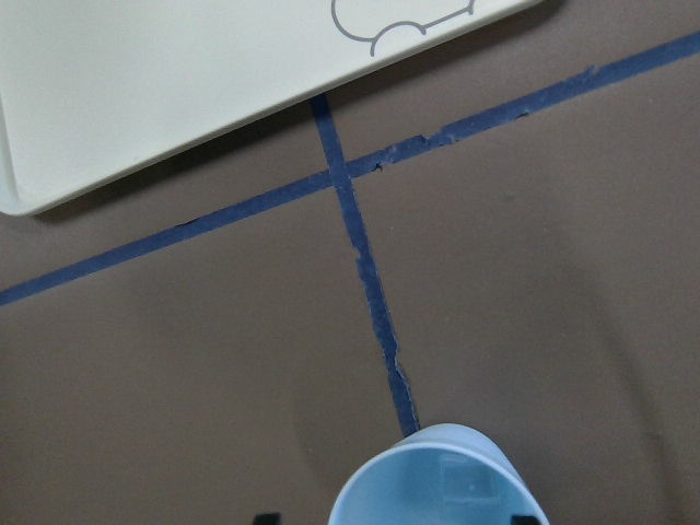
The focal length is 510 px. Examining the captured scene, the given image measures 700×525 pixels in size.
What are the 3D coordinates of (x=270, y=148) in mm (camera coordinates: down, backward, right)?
(-64, -286, -46)

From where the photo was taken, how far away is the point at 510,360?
24.2cm

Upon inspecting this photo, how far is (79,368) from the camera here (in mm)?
306

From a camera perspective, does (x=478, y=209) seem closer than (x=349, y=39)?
Yes

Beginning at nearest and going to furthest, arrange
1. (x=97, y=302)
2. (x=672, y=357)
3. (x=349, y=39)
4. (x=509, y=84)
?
(x=672, y=357) < (x=509, y=84) < (x=349, y=39) < (x=97, y=302)

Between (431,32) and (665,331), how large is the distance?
0.18 meters

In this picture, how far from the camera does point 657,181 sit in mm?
232

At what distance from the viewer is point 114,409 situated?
0.30 meters

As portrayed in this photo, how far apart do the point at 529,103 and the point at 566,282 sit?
90 millimetres

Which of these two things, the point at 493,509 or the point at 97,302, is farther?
the point at 97,302

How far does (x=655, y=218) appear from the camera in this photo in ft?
0.76

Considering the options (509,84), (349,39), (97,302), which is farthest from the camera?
(97,302)

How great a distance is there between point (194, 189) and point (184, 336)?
85mm

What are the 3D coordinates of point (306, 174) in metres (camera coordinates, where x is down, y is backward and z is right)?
(-0.048, -0.278, -0.025)

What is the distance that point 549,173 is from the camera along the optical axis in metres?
0.24

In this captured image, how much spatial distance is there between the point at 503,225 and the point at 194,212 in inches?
6.81

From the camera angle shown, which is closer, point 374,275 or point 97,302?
point 374,275

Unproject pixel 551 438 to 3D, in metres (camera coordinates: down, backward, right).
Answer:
(0.082, -0.234, 0.093)

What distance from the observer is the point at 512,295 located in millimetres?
244

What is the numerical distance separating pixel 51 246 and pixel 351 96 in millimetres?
211

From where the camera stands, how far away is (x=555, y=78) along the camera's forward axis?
9.78 inches

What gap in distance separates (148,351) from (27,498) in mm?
122

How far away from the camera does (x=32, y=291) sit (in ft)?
1.05
